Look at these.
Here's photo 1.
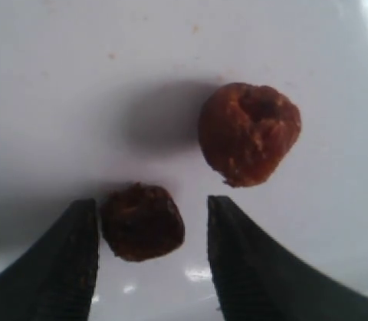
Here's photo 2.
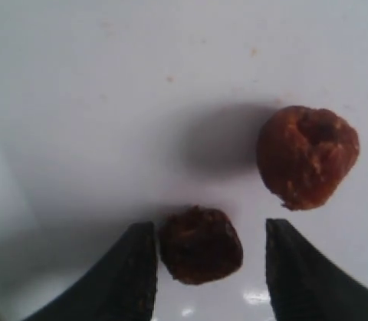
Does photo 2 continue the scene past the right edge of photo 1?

no

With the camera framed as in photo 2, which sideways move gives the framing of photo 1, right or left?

right

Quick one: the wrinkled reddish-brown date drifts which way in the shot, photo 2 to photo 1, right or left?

left

